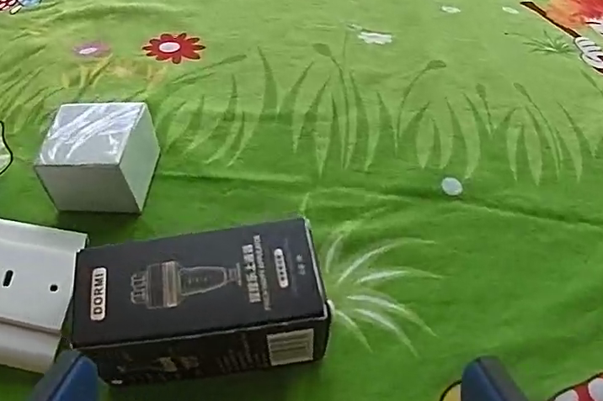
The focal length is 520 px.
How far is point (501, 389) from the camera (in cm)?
9.4
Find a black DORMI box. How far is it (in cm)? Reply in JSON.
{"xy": [232, 300], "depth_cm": 15.9}
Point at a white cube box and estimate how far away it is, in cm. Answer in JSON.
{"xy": [97, 155], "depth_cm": 20.6}
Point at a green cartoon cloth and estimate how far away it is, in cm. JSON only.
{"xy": [569, 133], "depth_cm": 25.7}
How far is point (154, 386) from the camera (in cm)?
18.1
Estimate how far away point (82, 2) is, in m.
0.35
